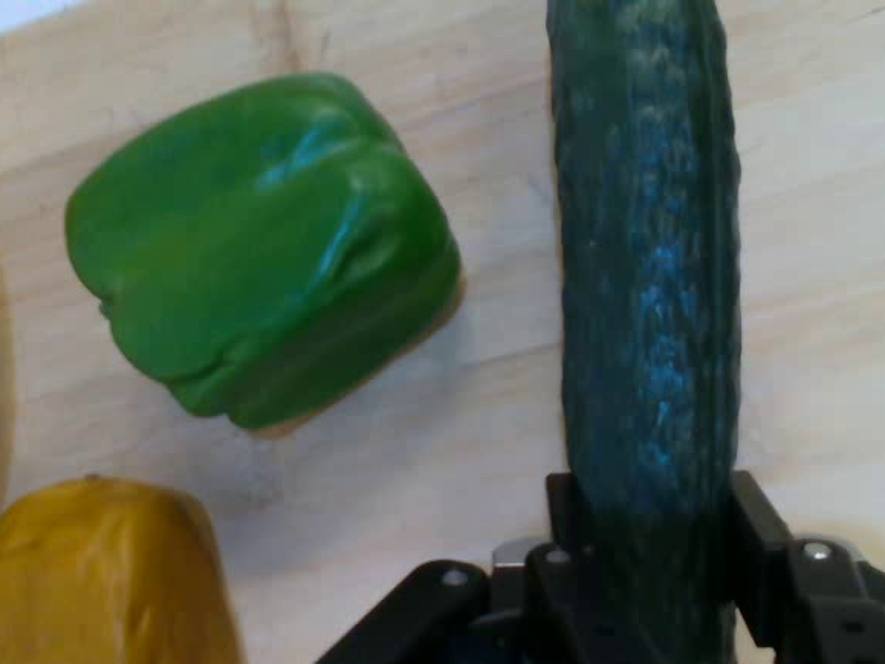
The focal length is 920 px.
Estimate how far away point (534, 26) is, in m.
0.26
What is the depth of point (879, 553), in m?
0.23
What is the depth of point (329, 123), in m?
0.20
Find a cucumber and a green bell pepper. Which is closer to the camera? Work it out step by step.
Cucumber: at (641, 92), depth ≈ 15.9 cm
Green bell pepper: at (263, 245), depth ≈ 20.1 cm
Compare the depths: 15.9 < 20.1
Answer: cucumber
